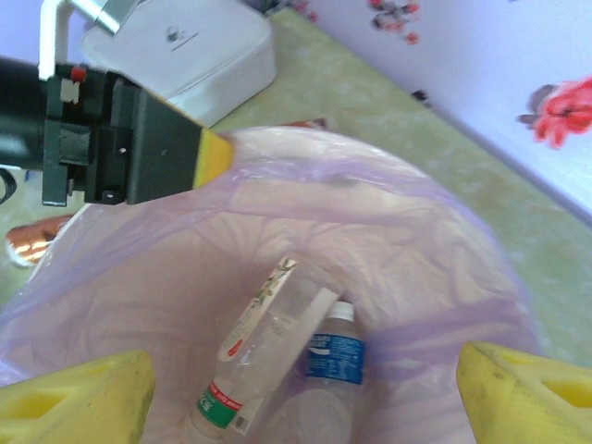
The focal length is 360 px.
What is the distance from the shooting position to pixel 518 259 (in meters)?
0.508

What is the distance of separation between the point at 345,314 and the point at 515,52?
1.378 ft

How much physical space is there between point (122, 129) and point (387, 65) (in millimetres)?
598

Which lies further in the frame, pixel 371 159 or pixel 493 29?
pixel 493 29

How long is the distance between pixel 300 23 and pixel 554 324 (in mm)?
684

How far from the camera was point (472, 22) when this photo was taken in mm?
503

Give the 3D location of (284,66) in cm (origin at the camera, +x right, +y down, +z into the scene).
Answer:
(-2.7, -29.3, 67.3)

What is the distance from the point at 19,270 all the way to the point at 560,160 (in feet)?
2.580

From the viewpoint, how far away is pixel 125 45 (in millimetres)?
569

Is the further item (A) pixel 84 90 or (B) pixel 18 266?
(B) pixel 18 266

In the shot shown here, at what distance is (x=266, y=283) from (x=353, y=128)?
35.1 cm

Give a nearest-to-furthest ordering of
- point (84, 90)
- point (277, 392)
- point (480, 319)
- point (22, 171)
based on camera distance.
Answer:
point (84, 90) → point (480, 319) → point (277, 392) → point (22, 171)

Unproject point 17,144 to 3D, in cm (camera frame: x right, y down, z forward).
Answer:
(-13.8, -3.8, 17.5)

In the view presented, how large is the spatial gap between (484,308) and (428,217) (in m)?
0.060

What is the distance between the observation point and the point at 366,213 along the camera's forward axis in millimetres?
252

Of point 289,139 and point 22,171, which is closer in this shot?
point 289,139

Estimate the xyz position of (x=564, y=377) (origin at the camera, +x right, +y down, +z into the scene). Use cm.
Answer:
(5.3, 3.1, 7.1)

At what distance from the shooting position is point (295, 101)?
63.5cm

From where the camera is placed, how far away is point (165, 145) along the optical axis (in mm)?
191

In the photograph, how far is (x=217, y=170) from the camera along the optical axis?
0.728 ft

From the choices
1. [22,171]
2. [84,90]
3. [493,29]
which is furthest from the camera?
[22,171]

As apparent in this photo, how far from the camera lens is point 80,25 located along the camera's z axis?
0.585 m

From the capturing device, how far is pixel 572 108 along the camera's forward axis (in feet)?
1.552
